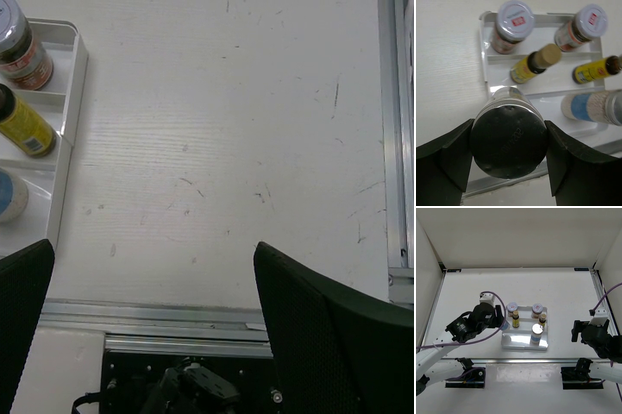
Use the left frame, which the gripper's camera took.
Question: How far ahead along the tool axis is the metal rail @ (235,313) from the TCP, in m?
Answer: around 0.069 m

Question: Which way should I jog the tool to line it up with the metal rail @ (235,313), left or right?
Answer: right

